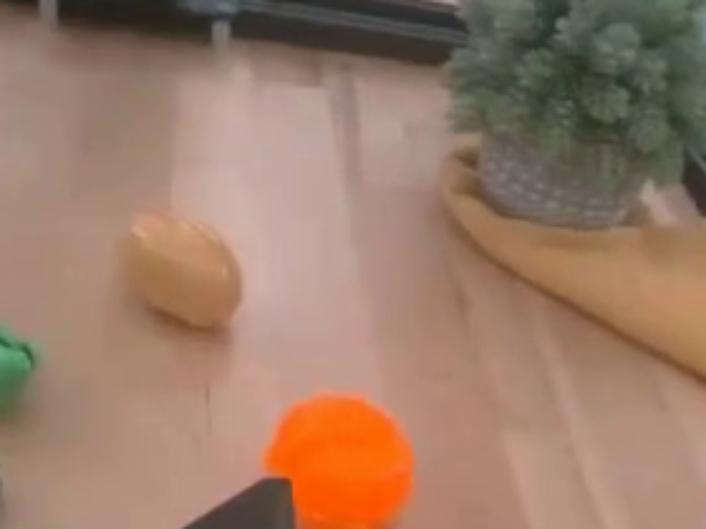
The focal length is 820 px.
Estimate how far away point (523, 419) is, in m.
0.37
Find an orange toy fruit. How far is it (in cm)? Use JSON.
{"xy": [344, 457], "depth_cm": 28.2}
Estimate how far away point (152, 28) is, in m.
0.53
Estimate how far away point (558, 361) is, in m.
0.40
